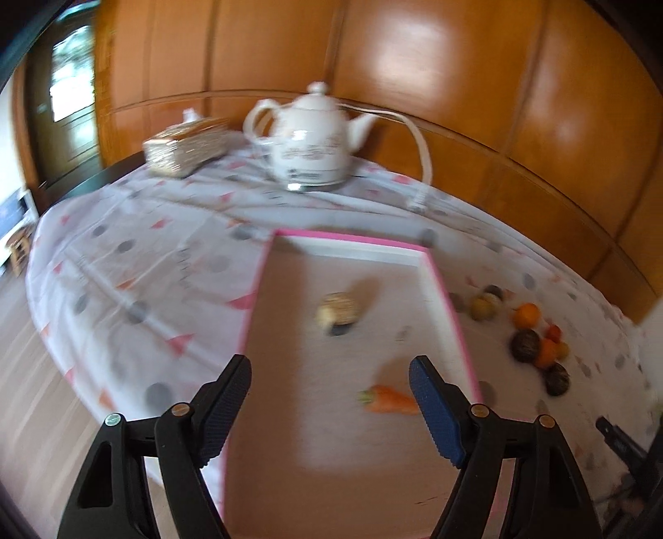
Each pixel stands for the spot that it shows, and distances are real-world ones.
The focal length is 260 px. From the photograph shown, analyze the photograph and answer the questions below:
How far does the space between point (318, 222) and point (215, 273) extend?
0.157 metres

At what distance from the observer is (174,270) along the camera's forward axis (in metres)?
0.259

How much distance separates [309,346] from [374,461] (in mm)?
112

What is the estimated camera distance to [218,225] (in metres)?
0.319

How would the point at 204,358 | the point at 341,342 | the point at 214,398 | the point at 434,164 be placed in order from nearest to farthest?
the point at 214,398, the point at 204,358, the point at 341,342, the point at 434,164

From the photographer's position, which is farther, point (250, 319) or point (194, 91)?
point (194, 91)

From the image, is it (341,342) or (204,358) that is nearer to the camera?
(204,358)

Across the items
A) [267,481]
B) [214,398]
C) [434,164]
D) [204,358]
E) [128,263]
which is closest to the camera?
[214,398]

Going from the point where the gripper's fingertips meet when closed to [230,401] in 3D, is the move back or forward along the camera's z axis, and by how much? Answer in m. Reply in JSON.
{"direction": "back", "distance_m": 0.047}

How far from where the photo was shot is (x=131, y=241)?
11.17 inches

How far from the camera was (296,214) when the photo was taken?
1.146 feet

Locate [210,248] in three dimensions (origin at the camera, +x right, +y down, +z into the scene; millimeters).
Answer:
(-149, -51, 292)

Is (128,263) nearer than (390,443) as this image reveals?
No

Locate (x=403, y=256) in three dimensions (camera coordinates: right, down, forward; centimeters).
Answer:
(9.3, -3.9, 30.6)

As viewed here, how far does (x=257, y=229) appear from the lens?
326 mm

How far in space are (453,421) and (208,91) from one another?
838 millimetres

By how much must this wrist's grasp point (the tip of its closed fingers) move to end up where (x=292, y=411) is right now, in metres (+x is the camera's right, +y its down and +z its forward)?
(-0.028, 0.058, 0.044)

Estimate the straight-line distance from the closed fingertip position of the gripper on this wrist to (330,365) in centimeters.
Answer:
8.2

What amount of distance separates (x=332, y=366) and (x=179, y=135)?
50.9 cm

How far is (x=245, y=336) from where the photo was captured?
0.187m

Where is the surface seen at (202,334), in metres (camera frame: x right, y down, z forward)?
(-0.115, 0.042, 0.209)

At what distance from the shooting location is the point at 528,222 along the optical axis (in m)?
0.418

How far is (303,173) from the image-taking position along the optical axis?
401 millimetres

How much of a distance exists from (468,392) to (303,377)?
0.140 metres

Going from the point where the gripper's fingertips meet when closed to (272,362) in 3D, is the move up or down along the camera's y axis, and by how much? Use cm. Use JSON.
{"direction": "down", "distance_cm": 2.6}

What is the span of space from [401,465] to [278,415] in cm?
10.3

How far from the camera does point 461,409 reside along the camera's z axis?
7.1 cm
